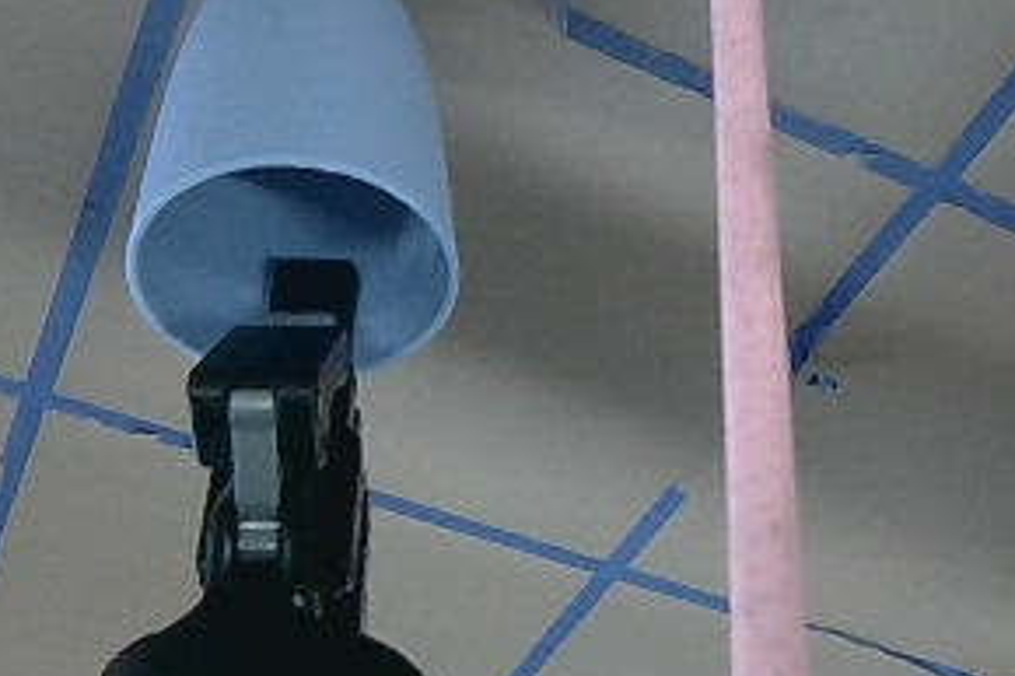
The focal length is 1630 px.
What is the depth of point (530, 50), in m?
0.486
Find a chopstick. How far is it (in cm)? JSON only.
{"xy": [747, 302], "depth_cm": 20.1}
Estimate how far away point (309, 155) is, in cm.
38.4
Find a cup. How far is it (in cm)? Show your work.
Position in the image: (288, 127)
Endpoints: (151, 140), (444, 158)
Span in pixels = sqrt((444 - 151)^2 + (158 - 140)^2) = 294 px
Physical span ≈ 7.4 cm
Depth = focal length * physical span / span in pixels = 1630 * 7.4 / 294 = 41.0 cm
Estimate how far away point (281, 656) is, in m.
0.349
